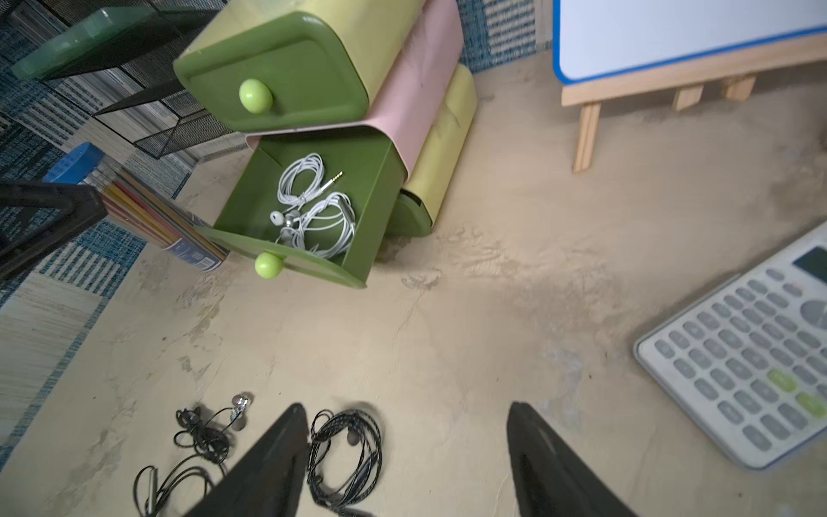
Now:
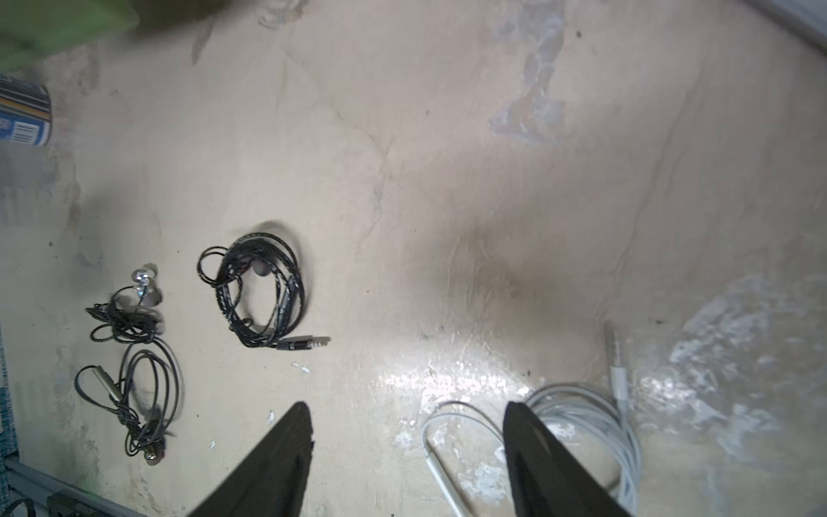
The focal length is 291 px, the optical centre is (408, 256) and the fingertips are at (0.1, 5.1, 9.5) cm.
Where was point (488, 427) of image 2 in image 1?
out of view
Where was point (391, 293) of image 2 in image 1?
[449, 501]
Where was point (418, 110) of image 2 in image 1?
[491, 375]
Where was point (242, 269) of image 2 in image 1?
[334, 433]
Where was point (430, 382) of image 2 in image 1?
out of view
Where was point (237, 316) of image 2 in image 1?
[314, 472]
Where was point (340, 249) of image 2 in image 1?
[416, 446]
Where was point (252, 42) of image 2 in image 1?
[393, 288]
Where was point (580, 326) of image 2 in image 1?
out of view
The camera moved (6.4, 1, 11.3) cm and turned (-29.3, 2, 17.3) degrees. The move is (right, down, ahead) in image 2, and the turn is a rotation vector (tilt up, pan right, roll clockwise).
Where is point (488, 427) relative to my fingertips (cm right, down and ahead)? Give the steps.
Same point in image 1: out of view, so can't triangulate
Depth by eye ~ 14.7 cm
Right of the camera ~ 4.1 cm
Down from the camera ~ 8.1 cm
Offset = (right, down, depth) - fingertips = (4.1, 8.1, 14.7) - (0.1, 5.1, 9.5) = (4.0, 3.0, 5.2) cm
Between the fingers? no
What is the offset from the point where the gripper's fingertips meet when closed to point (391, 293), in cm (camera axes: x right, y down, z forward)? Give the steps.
Same point in image 1: (449, 501)
Lens distortion: small
Corrected for the turn = (449, 501) rotated by (29.3, -2, -17.3) degrees = (467, 297)
Shift in x = 467 - 391 = 76 px
Pixels from centre = 467 - 408 = 59 px
Depth = (focal length * move right - pixels from centre * move ahead) / shift = (291 * 6.4 - 59 * 11.3) / 76 = (1862.4 - 666.7) / 76 = 1195.7 / 76 = 15.7 cm
Right of the camera = (x - centre x) * depth / focal length = (391 - 408) * 15.7 / 291 = -0.9 cm
Down from the camera = (y - centre y) * depth / focal length = (293 - 256) * 15.7 / 291 = 2.0 cm
Offset = (right, down, depth) - fingertips = (-0.9, 2.0, 15.7) - (0.1, 5.1, 9.5) = (-1.0, -3.1, 6.2) cm
Between the fingers? no
